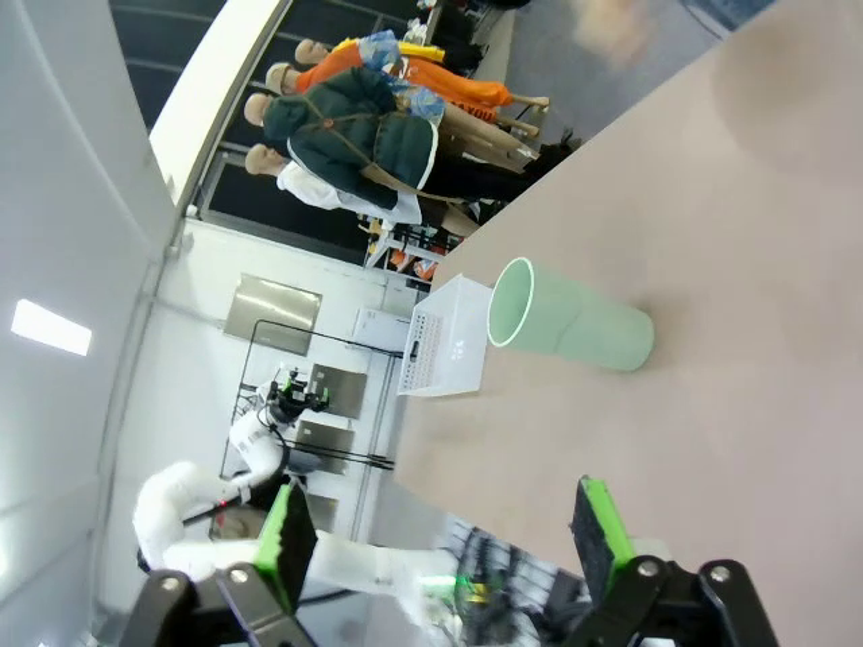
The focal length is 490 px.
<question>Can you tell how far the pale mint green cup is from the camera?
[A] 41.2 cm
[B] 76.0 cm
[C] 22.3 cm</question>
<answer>A</answer>
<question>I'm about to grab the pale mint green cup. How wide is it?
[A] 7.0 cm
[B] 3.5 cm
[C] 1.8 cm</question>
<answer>A</answer>
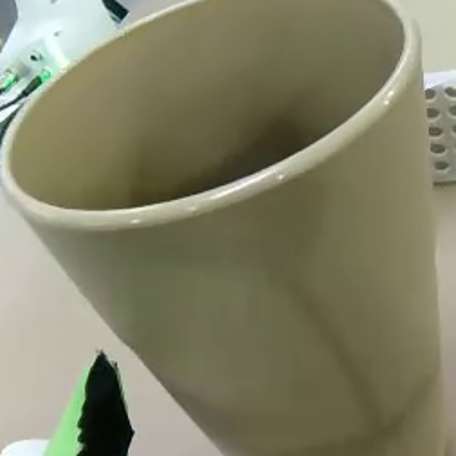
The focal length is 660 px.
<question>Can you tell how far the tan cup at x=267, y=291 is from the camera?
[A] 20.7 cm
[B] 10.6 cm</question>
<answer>B</answer>
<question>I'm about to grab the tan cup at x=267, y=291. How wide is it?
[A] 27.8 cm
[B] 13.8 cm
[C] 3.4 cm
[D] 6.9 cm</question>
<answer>D</answer>
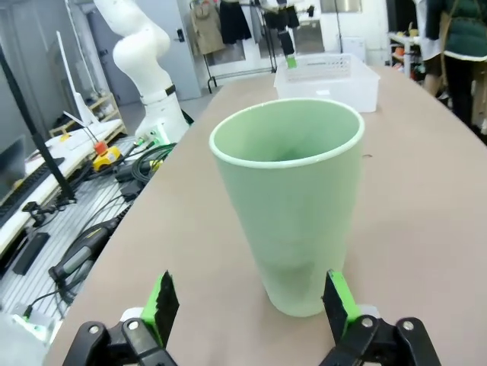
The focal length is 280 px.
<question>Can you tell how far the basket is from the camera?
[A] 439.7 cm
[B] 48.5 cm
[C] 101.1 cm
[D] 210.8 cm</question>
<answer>B</answer>
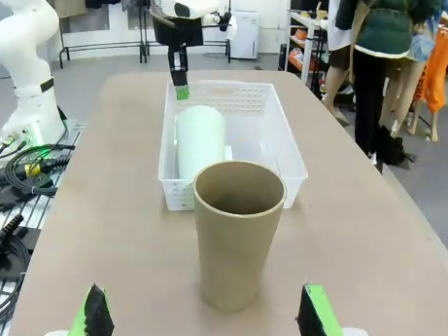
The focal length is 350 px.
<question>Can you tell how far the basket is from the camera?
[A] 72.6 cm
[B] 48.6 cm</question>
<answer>A</answer>
